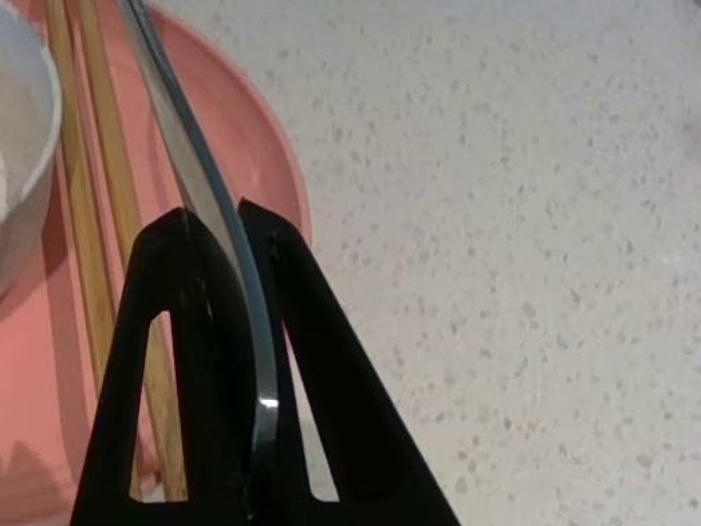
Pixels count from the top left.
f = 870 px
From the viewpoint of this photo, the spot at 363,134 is 13.0 in away.
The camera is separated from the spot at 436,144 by 13.3 in.
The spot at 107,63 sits 11.1 in from the camera.
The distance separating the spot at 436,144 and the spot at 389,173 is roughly 1.0 in.
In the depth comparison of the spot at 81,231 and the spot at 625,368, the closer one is the spot at 81,231.
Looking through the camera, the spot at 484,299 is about 11.9 in away.
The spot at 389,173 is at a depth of 12.8 in.
